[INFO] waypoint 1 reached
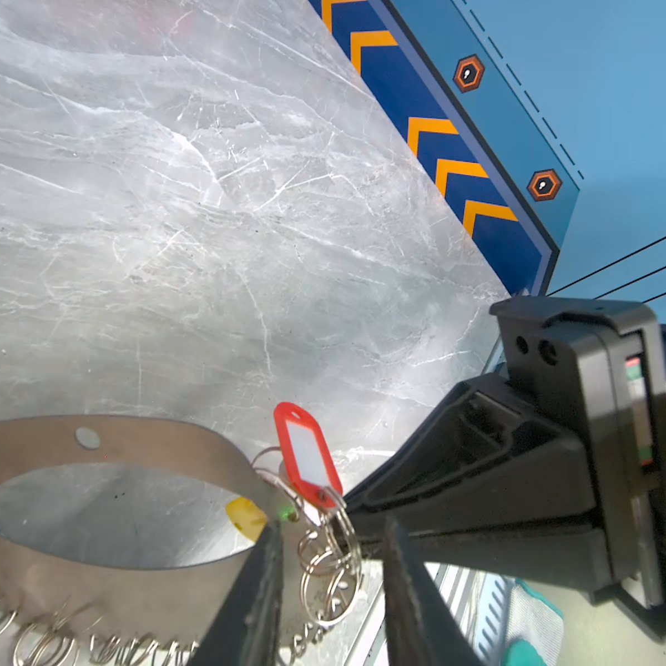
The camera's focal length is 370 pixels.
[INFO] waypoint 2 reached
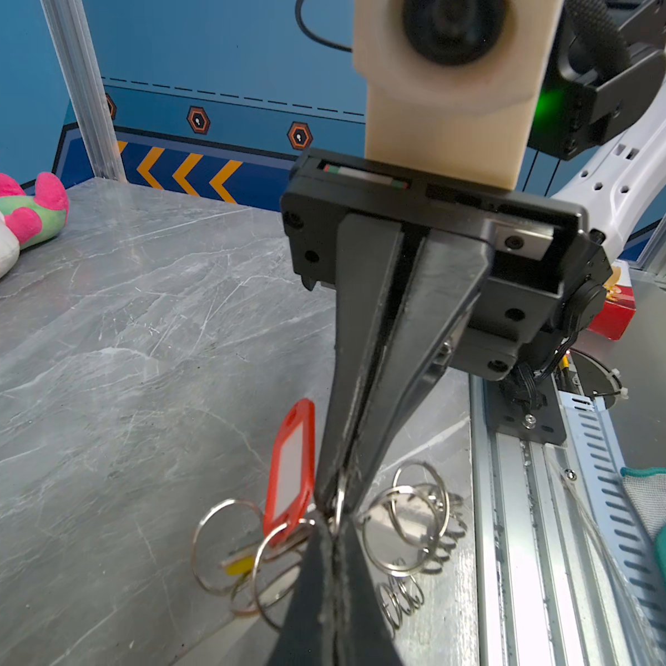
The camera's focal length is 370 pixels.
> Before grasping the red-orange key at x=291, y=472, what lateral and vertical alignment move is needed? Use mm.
left by 11 millimeters, up by 3 millimeters
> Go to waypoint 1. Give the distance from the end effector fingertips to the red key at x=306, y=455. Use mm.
43 millimeters
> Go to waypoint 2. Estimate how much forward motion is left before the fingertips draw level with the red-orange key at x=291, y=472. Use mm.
18 millimeters
